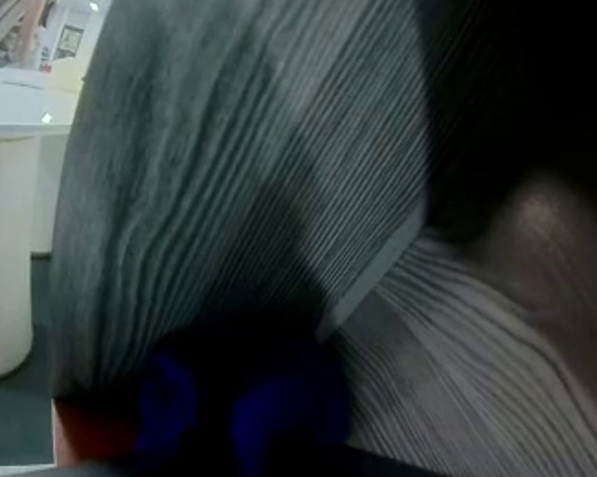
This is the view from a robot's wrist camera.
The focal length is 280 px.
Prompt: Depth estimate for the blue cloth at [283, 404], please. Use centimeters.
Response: 10.0 cm.

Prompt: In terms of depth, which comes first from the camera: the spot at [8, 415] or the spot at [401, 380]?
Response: The spot at [401, 380].

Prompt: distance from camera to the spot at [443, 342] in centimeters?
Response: 10.5 cm.

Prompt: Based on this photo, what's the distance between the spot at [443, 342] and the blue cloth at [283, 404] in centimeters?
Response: 7.2 cm.

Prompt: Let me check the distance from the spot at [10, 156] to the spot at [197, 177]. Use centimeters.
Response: 63.7 cm.

